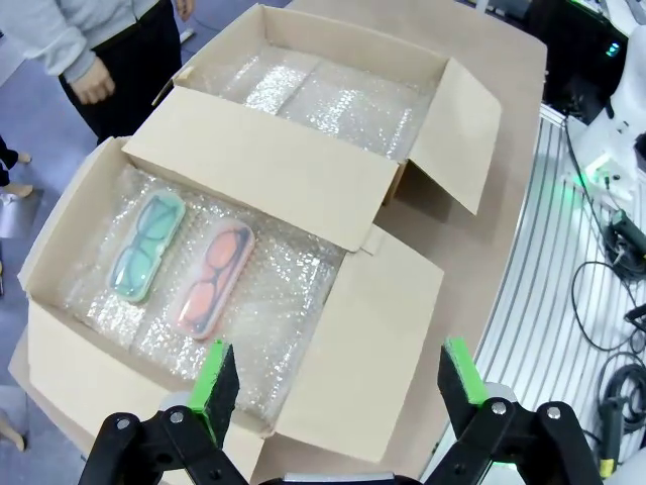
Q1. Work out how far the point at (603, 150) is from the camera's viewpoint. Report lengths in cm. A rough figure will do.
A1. Its depth is about 65 cm.

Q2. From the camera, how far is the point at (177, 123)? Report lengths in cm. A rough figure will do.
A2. That's 43 cm.

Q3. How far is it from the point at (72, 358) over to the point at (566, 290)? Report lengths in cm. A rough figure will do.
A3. Roughly 82 cm.

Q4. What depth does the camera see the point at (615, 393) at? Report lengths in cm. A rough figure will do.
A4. Somewhere near 50 cm.

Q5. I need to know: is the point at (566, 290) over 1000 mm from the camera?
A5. No

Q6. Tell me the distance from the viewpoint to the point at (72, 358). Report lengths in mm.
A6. 333 mm.

